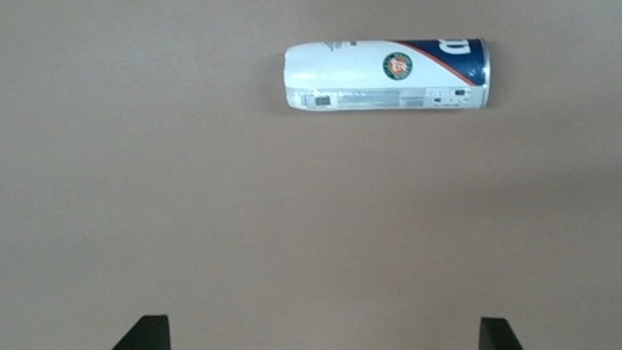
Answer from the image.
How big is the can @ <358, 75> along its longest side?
20.9 cm.
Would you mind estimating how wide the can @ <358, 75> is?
6.8 cm.
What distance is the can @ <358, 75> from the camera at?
53.7 cm.
